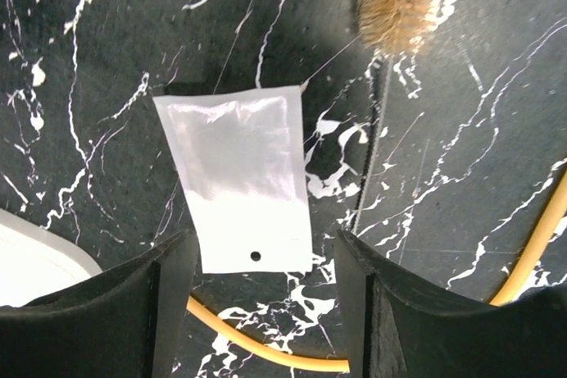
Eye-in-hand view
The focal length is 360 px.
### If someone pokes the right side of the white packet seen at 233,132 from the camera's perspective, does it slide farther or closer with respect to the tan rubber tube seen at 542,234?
farther

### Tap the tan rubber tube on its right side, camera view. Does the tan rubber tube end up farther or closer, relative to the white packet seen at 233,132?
closer

